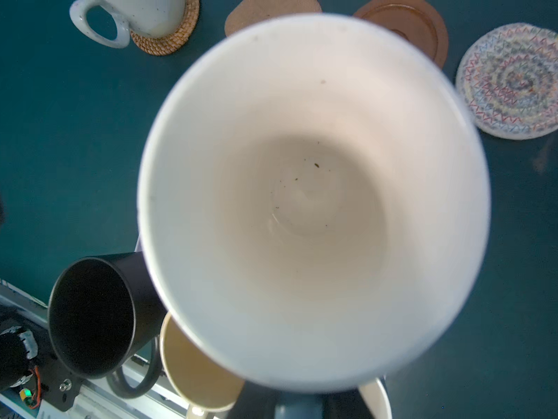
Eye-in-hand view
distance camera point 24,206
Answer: 37 centimetres.
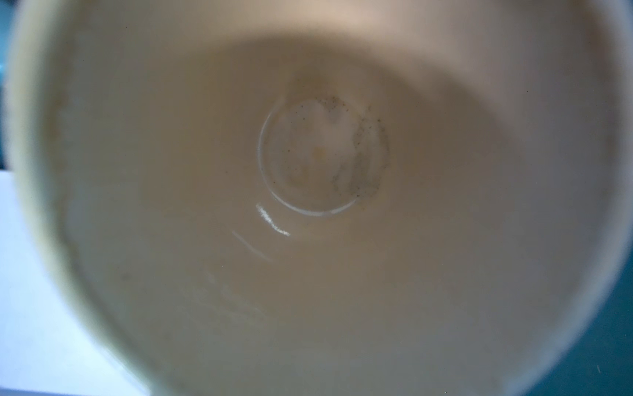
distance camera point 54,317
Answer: 23 centimetres.
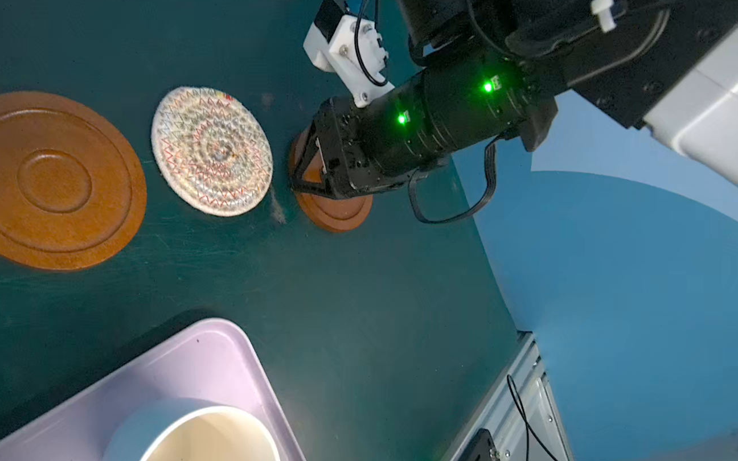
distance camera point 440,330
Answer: 50 centimetres.
